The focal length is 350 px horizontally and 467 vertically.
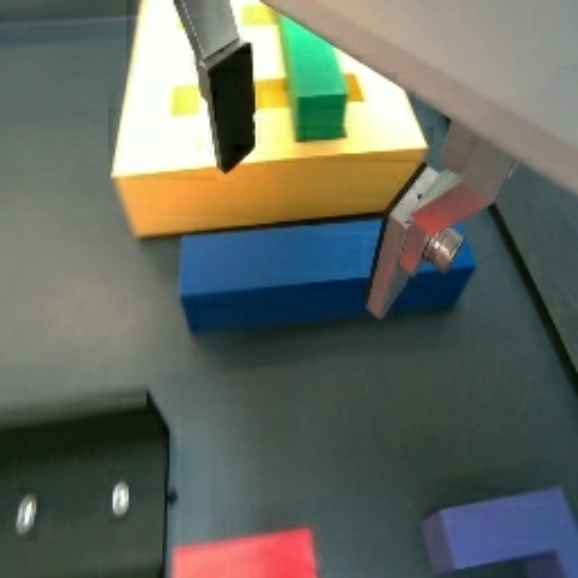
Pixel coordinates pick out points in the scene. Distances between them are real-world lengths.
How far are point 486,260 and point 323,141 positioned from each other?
15.3cm

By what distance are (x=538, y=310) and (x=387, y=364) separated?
0.421ft

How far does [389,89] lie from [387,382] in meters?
0.184

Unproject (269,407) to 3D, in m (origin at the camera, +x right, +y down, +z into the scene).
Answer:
(-0.008, 0.058, 0.230)

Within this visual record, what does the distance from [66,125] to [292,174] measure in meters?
0.248

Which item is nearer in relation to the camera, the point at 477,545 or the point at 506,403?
the point at 477,545

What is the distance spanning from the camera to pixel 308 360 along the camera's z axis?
246mm

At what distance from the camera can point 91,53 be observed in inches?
16.17

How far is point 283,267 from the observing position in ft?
0.767

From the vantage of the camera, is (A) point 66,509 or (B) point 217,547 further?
(A) point 66,509

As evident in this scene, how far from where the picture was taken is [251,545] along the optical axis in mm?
170

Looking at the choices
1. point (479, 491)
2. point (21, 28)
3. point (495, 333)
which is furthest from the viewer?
point (21, 28)

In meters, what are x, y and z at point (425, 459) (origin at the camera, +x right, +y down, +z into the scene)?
(0.089, 0.080, 0.218)

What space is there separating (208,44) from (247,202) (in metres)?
0.139

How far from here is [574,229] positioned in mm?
256

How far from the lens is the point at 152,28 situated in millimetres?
333

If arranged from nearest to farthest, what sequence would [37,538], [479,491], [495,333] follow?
[37,538]
[479,491]
[495,333]

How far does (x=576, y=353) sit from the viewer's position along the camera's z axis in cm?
23.9

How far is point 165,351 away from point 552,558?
237 mm

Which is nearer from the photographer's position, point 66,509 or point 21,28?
point 66,509

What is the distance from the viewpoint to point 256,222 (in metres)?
0.292

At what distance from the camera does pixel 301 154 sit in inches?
10.14

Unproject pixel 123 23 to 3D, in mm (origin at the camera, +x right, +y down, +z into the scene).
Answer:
(-202, -252, 441)
